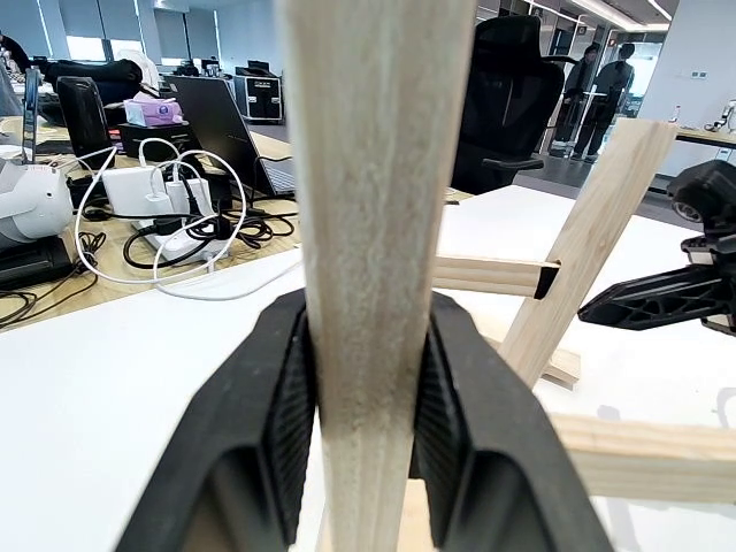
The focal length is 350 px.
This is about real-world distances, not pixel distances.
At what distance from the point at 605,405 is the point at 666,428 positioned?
0.249m

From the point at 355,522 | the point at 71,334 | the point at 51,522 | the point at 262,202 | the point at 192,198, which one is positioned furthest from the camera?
the point at 262,202

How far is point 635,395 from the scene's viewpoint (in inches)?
13.18

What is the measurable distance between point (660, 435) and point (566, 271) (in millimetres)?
116

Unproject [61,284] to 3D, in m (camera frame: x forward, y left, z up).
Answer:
(0.427, 0.372, -0.001)

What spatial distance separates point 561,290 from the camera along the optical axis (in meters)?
0.214

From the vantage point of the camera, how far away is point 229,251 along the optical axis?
1.747ft

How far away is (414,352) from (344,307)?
0.017 meters

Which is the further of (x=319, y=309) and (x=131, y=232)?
(x=131, y=232)

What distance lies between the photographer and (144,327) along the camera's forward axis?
364 mm

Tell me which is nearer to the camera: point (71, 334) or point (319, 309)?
point (319, 309)

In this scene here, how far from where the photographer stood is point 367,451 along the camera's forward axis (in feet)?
0.280

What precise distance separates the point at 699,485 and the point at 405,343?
113mm

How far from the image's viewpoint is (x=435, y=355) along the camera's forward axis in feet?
0.223

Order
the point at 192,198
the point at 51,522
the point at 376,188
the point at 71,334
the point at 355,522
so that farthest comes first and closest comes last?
the point at 192,198
the point at 71,334
the point at 51,522
the point at 355,522
the point at 376,188

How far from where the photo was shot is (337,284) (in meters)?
0.062

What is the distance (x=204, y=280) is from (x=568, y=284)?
0.413 meters

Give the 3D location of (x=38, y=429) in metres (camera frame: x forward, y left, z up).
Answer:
(0.252, 0.239, -0.106)

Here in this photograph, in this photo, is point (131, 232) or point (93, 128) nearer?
point (131, 232)

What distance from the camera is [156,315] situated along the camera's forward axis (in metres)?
0.381

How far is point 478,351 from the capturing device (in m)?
0.068

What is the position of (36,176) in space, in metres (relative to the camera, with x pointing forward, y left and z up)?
(0.442, 0.422, 0.138)

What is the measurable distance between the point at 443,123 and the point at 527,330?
8.74 inches
